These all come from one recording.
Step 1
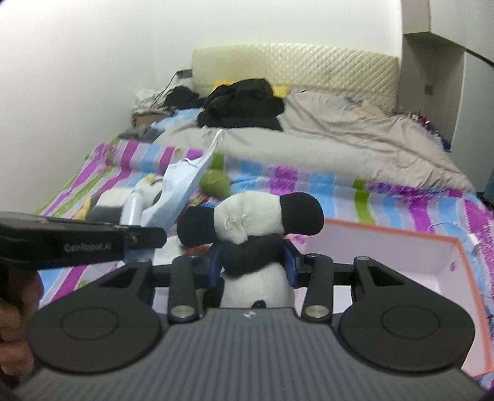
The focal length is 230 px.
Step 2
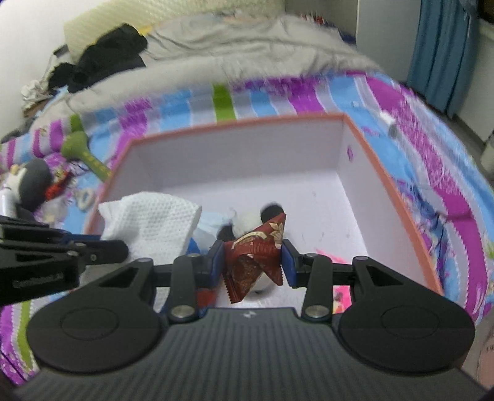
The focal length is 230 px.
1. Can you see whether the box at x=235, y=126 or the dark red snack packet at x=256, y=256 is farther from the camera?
box
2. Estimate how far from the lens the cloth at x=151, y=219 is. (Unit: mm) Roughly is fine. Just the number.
186
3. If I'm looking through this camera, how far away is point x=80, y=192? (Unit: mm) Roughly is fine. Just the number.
402
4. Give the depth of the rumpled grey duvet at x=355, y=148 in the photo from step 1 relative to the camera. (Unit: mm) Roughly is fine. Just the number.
757
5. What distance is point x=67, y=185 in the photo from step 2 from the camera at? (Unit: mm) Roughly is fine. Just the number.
445
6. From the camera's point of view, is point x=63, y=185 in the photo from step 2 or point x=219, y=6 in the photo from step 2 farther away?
point x=219, y=6 in the photo from step 2
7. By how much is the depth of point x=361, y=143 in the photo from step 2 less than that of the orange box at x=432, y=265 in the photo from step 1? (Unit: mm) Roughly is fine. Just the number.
98
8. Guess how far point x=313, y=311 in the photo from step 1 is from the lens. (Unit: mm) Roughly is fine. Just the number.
63
